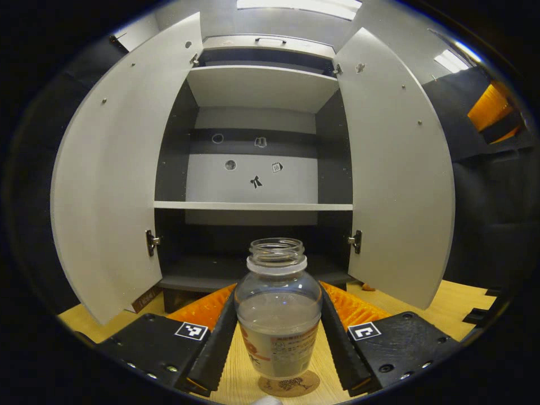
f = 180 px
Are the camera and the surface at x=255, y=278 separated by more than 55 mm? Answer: Yes.
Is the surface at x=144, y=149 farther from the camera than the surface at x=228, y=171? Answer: No.
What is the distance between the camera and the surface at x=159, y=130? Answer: Approximately 307 mm.
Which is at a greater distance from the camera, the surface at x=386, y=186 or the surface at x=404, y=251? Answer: The surface at x=386, y=186.
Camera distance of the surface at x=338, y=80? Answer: Approximately 406 mm.
